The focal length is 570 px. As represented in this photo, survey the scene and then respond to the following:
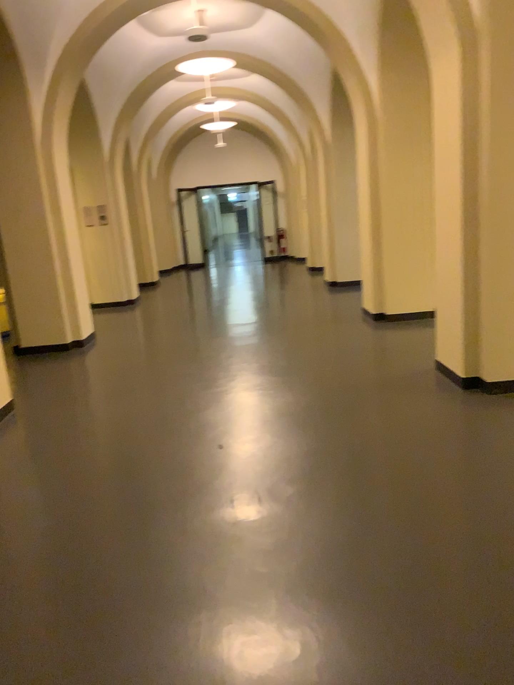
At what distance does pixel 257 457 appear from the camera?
328 centimetres

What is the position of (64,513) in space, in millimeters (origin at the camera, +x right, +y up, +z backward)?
(-947, -884, -2814)

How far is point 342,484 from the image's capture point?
2877 mm

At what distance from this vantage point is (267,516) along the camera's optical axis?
2643 mm

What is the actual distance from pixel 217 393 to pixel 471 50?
2972 millimetres

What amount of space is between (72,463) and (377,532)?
1.90m

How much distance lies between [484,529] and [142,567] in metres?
1.44

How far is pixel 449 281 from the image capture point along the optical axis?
4078 mm

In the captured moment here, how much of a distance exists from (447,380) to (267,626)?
9.22 ft

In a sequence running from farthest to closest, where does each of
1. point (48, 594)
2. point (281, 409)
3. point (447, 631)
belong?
1. point (281, 409)
2. point (48, 594)
3. point (447, 631)

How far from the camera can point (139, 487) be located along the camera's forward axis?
3033 millimetres

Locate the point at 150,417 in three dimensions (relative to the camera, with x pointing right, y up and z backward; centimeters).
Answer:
(-76, -59, -410)

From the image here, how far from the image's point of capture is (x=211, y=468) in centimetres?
319

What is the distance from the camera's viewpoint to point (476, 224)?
386 centimetres

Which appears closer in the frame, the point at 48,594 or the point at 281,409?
the point at 48,594

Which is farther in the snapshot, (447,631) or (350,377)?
(350,377)

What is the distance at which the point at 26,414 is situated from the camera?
435 centimetres

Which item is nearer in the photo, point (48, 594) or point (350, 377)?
point (48, 594)

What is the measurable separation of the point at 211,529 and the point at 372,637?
921mm

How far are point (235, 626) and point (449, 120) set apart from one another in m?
3.41

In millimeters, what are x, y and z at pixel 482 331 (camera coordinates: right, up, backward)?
(1579, 22, -3979)

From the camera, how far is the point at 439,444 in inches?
128

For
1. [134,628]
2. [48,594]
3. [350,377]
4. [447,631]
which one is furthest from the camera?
[350,377]
